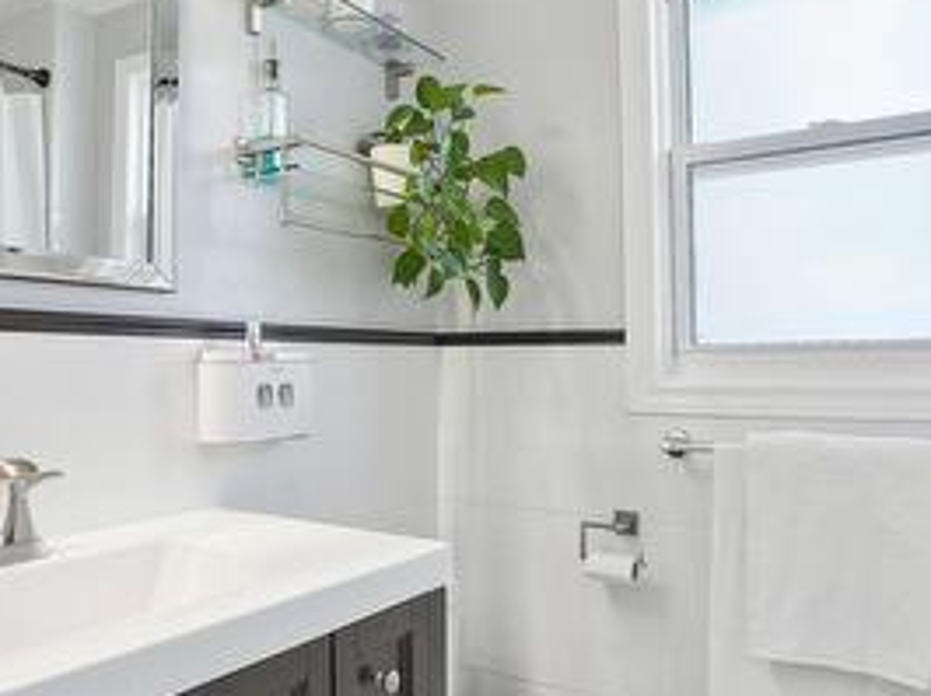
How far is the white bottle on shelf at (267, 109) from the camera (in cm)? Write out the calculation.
Opposite edges: (271, 52), (261, 182)
Real size ≈ 24.8 cm
Apparent size = √((271 - 261)² + (182 - 52)²) = 130 px
Focal length ≈ 820 px
Distance from the camera = focal length · real size / apparent size = 820 · 24.8 / 130 = 156.4 cm
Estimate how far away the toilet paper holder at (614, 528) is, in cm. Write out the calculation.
Opposite edges: (578, 542), (640, 516)
Real size ≈ 15.0 cm
Apparent size = √((640 - 578)² + (542 - 516)²) = 67 px
Distance from the camera = focal length · real size / apparent size = 820 · 15.0 / 67 = 183.6 cm
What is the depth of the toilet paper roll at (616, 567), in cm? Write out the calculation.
Opposite edges: (580, 565), (642, 571)
Real size ≈ 13.7 cm
Apparent size = √((642 - 580)² + (571 - 565)²) = 62 px
Distance from the camera = focal length · real size / apparent size = 820 · 13.7 / 62 = 181.2 cm
